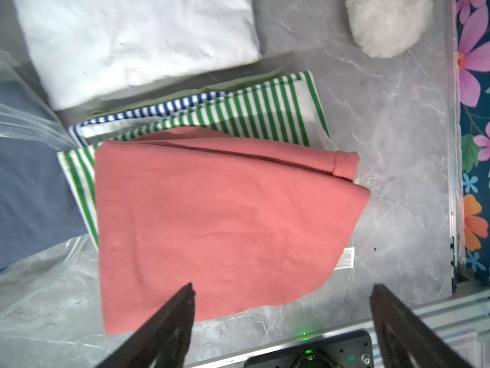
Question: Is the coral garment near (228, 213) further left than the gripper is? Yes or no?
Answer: Yes

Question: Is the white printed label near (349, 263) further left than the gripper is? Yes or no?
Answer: No

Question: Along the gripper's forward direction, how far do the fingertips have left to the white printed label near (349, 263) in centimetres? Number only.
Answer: 16.2

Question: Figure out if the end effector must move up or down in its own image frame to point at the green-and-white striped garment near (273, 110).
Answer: up

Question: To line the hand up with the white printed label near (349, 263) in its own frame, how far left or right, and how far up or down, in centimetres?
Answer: 10.9 right, 15.3 down

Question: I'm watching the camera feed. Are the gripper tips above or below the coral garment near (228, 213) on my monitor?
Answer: Below

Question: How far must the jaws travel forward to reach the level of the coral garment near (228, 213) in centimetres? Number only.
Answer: 9.8

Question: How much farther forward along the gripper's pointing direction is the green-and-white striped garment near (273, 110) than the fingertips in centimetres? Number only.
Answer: 14.6

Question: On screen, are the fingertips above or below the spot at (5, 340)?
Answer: Above

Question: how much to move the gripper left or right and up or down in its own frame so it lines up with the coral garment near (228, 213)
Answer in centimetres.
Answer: 4.4 left, 2.5 down

